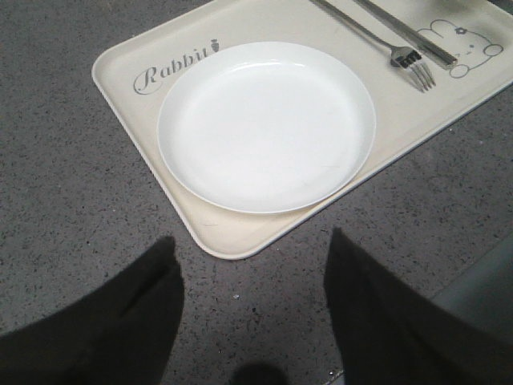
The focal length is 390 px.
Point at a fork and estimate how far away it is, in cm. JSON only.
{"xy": [405, 58], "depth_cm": 36.7}
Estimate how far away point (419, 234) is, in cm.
29.4
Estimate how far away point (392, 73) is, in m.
0.38
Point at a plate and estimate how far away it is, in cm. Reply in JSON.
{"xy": [266, 127], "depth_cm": 35.0}
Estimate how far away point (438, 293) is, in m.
0.27
